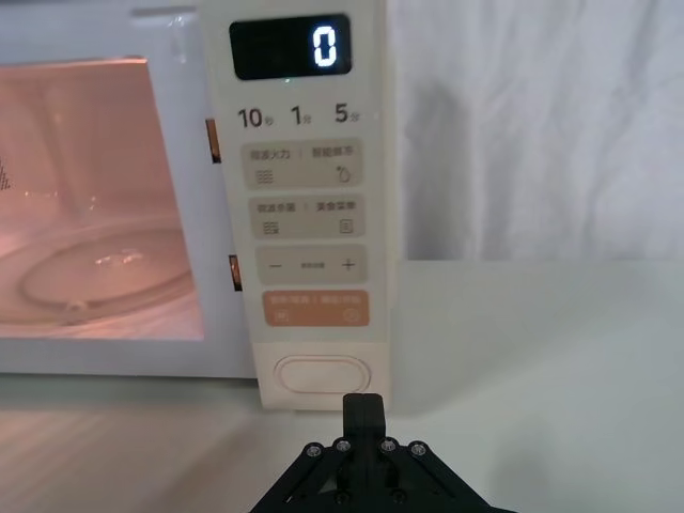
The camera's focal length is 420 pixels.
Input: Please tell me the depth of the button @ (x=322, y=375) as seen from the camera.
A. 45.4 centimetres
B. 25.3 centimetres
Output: B. 25.3 centimetres
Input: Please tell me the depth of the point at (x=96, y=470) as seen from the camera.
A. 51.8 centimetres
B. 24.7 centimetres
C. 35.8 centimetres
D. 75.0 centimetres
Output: B. 24.7 centimetres
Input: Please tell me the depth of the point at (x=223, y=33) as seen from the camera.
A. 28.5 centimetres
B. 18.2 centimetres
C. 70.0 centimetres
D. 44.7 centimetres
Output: B. 18.2 centimetres
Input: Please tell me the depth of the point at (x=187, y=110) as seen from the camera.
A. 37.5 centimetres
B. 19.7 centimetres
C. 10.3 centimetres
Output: B. 19.7 centimetres
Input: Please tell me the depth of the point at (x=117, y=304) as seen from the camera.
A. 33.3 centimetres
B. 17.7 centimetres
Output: A. 33.3 centimetres
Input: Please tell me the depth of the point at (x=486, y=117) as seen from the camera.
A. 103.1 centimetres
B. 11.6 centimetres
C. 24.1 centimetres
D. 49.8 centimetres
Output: D. 49.8 centimetres
